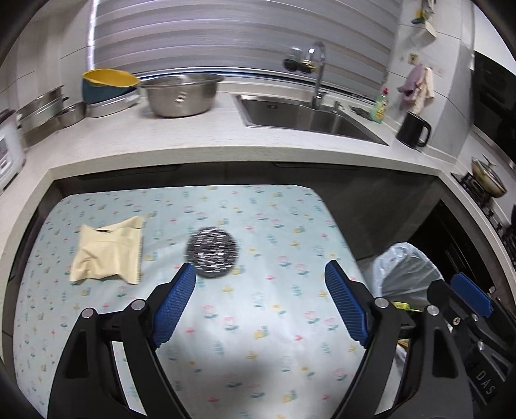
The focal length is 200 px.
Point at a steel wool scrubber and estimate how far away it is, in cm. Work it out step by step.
Location: (212, 252)
Edge pixels: (186, 247), (237, 257)
Apparent span = √((237 - 186)² + (257 - 247)²) = 52 px
Actual span ≈ 7.3 cm
Depth = focal length · actual span / apparent span = 200 · 7.3 / 52 = 28.1 cm
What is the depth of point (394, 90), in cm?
84.2
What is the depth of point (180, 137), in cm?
41.8
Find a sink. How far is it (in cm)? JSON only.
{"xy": [310, 119], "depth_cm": 86.9}
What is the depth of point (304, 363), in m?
0.188
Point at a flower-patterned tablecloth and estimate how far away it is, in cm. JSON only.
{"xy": [258, 355], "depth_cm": 19.4}
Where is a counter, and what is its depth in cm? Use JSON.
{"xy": [210, 135], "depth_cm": 43.6}
